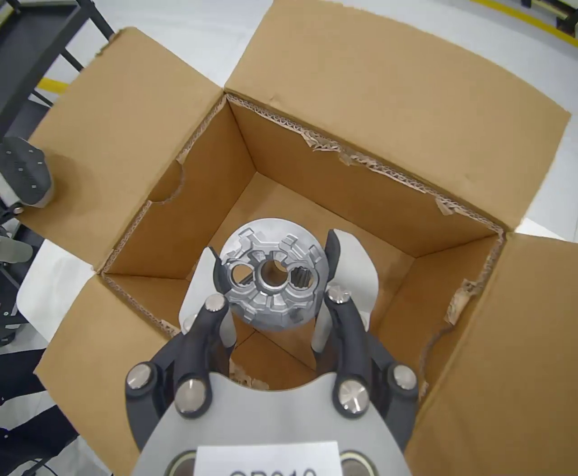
The open box seen at (360,202) lies at roughly 26.7 centimeters from the camera.
The camera sees the spot at (463,459) at a depth of 13.5 centimeters.
The spot at (370,30) is at a depth of 19.3 centimeters.
Compared with the spot at (208,307), the spot at (203,56) is farther from the lens by 116.4 centimeters.
